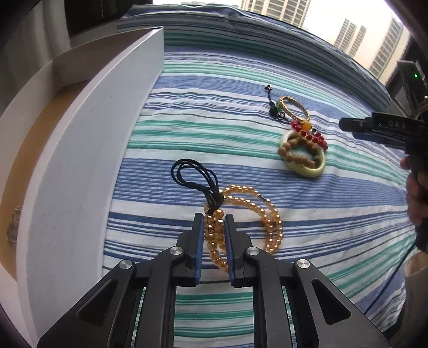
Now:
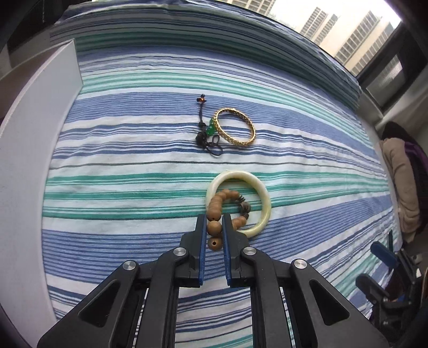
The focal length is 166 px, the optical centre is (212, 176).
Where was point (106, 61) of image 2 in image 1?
[180, 54]
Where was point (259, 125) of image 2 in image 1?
[310, 112]
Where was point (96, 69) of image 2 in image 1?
[172, 58]
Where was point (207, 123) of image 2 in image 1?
[275, 104]
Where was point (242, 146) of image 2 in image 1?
[302, 122]
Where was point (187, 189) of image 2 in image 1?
[267, 140]
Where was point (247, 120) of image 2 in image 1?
[301, 107]
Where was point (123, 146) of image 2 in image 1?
[214, 107]
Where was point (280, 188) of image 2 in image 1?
[331, 154]
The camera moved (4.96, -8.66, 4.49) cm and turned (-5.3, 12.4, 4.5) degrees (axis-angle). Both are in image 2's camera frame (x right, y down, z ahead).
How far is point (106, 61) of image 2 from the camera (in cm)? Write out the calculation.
In image 1: (180, 54)
Lens distortion: too large to triangulate
Depth by eye ≈ 22.8 cm
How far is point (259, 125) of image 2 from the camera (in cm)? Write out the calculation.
In image 1: (310, 112)
Lens distortion: too large to triangulate
Depth by eye ≈ 24.5 cm
